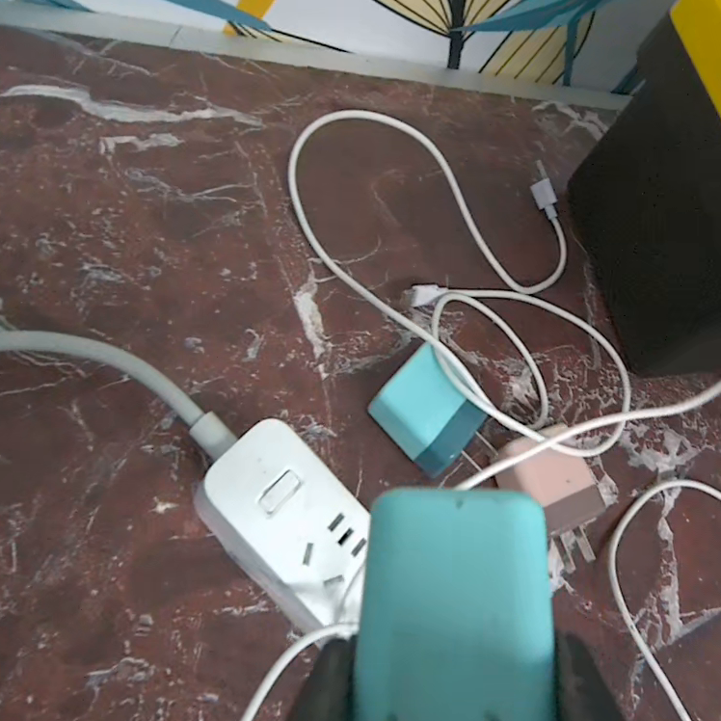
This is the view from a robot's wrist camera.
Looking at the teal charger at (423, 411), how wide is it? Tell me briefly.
4.4 centimetres

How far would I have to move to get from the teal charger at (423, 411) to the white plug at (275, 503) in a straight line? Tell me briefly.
About 7.6 centimetres.

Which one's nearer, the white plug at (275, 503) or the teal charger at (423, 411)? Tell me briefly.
Closer: the white plug

